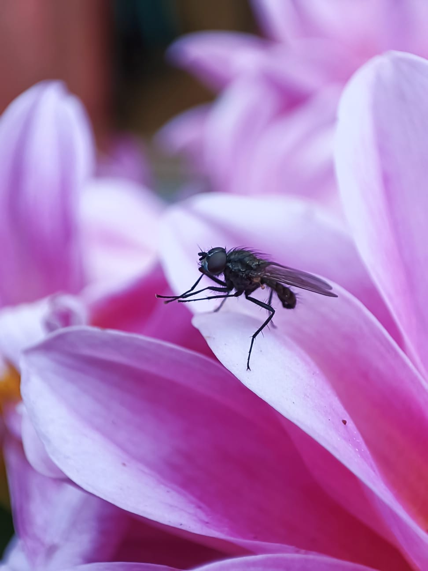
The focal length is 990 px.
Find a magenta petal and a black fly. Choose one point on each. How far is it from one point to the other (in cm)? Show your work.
Magenta petal: at (179, 445), depth: about 4.7 cm
Black fly: at (250, 280), depth: about 5.4 cm
Difference in the image plane: about 0.9 cm
Depth difference = 5.4 - 4.7 = 0.7 cm
Straight-line distance = sqrt(difference in the image plane^2 + depth difference^2) = sqrt(0.9^2 + 0.7^2) = 1.1 cm
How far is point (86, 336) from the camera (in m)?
0.045
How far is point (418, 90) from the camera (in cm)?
4.8
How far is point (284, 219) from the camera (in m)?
0.052
